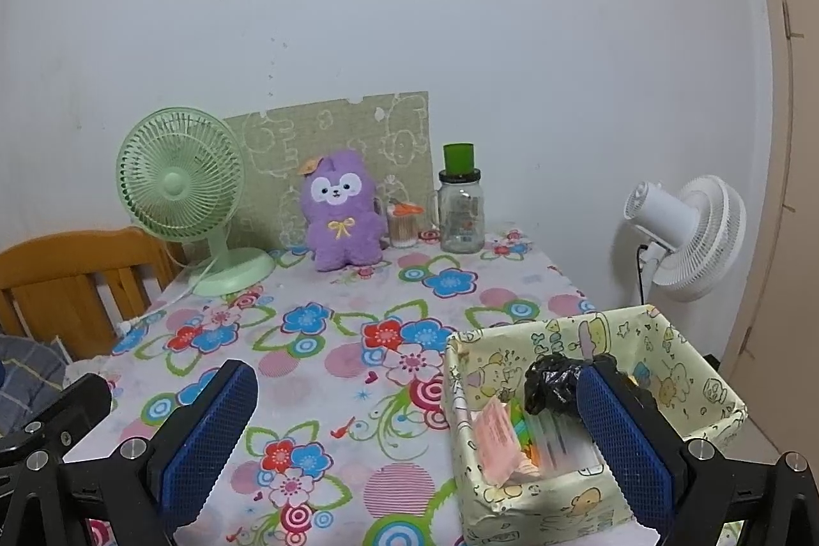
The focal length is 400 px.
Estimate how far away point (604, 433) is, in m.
0.087
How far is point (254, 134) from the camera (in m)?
0.711
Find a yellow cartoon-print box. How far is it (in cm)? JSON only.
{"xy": [547, 505], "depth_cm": 17.0}
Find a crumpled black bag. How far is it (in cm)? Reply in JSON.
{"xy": [554, 383], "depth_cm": 26.2}
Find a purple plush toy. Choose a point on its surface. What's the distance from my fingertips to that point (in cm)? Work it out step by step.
Where the fingertips would meet: pixel (419, 361), depth ~ 12.9 cm
Purple plush toy: pixel (342, 212), depth ~ 66.9 cm
Ahead = object depth - fingertip depth = 66.9 - 12.9 = 54.0 cm
Right of the fingertips ~ -12.7 cm
Down from the fingertips ~ -10.7 cm
Straight-line distance = sqrt(ahead**2 + right**2 + down**2) = sqrt(54.0**2 + (-12.7)**2 + (-10.7)**2) = 56.5 cm
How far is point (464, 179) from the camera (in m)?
0.651
